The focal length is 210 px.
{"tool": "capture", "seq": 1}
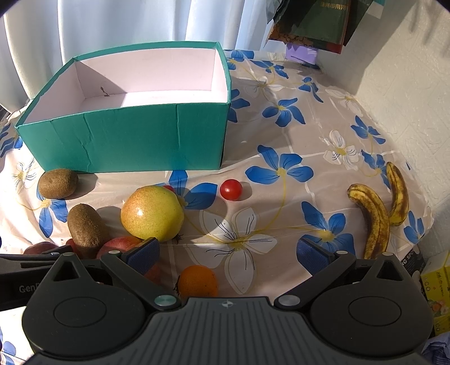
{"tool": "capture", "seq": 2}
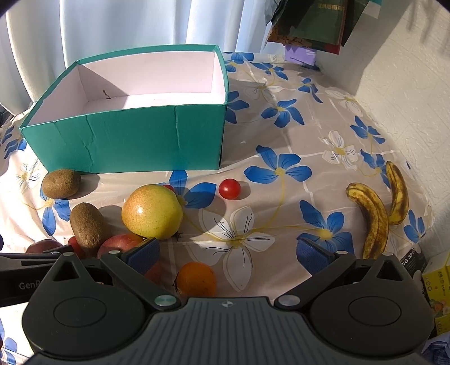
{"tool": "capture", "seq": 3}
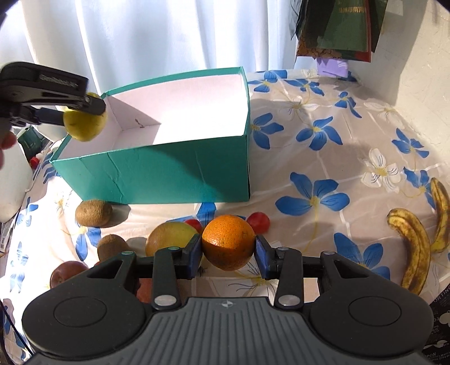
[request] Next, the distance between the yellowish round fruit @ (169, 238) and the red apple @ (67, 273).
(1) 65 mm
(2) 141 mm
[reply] 2
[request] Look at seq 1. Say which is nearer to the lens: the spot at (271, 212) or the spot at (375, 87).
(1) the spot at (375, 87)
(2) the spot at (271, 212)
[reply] 2
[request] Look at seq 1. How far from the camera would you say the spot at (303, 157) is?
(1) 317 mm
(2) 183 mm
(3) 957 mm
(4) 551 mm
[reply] 1
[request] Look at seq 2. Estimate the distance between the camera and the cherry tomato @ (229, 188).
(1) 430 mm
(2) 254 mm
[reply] 2
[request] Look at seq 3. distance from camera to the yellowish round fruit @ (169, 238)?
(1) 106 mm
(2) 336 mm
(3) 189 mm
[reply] 3
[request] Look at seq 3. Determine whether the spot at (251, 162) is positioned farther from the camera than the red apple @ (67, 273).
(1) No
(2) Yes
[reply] 2
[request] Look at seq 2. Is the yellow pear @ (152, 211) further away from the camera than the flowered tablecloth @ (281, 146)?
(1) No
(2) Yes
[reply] 1
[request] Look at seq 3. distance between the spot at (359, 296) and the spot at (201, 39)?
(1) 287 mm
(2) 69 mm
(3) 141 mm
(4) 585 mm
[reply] 4
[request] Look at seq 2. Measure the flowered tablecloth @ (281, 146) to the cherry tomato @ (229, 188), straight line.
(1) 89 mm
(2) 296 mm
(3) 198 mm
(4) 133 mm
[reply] 4
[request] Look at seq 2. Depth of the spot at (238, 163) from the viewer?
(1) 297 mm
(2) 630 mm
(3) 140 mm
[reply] 1
